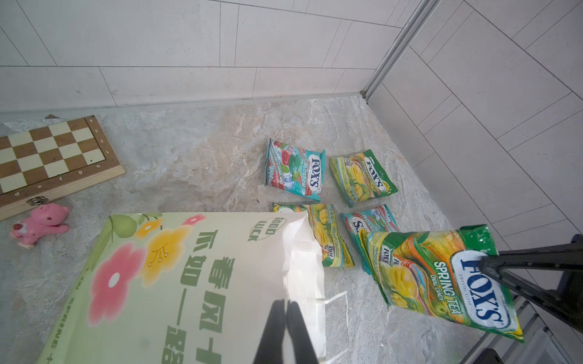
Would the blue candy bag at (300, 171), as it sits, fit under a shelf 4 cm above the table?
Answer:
Yes.
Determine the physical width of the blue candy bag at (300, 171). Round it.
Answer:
Close to 15 cm.
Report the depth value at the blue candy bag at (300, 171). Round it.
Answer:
The depth is 49 cm.
